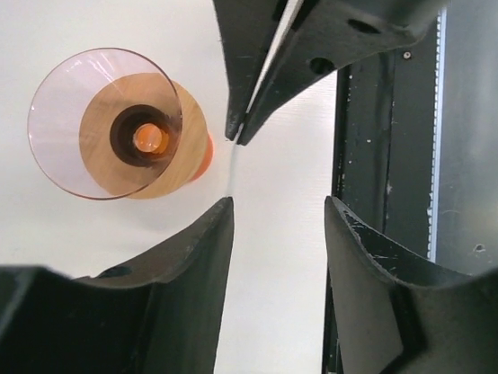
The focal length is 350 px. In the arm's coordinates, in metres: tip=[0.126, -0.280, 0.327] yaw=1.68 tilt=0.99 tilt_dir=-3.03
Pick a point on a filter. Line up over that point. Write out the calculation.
Filter: at (116, 130)
Where the gripper would land: (282, 200)
Error right in the picture ≈ -0.155 m
Error up in the picture ≈ 0.066 m
Picture right, in the arm's axes = (cos(yaw), sin(yaw)) = (cos(1.68), sin(1.68)) = (-0.109, 0.994)
Picture up, in the arm's axes = (-sin(yaw), cos(yaw)) = (-0.994, -0.109)
Move = error right × picture right + error up × picture up = -0.155 × (-0.109, 0.994) + 0.066 × (-0.994, -0.109) = (-0.049, -0.161) m
Goal = tip + move = (0.126, -0.280) + (-0.049, -0.161) = (0.077, -0.441) m
Length of the move = √((-0.049)² + (-0.161)²) = 0.168 m
Lined up before the move (within 0.02 m)? 0.168 ≥ 0.02, so no
